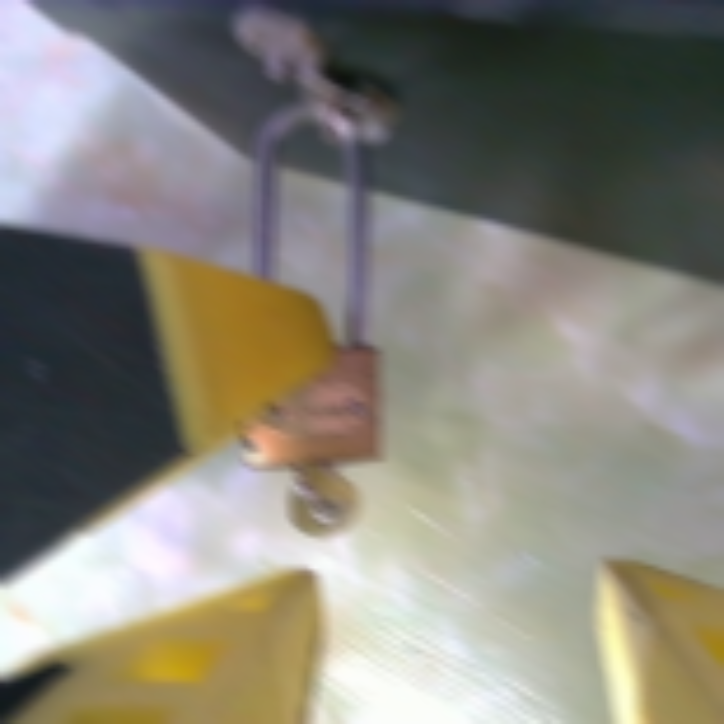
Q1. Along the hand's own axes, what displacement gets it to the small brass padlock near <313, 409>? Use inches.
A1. Left: 1.2 inches; up: 0.4 inches; forward: 1.6 inches.

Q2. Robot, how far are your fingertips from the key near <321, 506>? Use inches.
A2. 2.0 inches.

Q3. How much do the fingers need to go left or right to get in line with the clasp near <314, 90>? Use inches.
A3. Left: 1.2 inches.

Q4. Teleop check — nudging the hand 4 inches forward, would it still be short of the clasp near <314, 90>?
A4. No.

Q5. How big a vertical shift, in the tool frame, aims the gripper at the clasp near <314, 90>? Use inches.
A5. Up: 2.9 inches.

